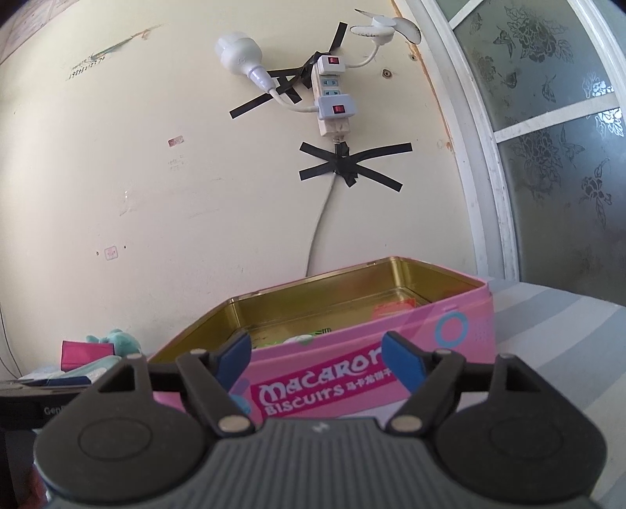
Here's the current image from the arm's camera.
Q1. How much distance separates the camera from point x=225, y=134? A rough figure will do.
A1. Roughly 458 millimeters from the viewpoint.

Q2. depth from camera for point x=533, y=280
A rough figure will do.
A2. The camera is 453 millimeters from point x=533, y=280.

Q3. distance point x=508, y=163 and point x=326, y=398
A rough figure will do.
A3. Approximately 511 millimeters.

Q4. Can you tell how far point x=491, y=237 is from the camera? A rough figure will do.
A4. Around 508 millimeters.

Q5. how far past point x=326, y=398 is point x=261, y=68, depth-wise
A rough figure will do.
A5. About 204 millimeters.

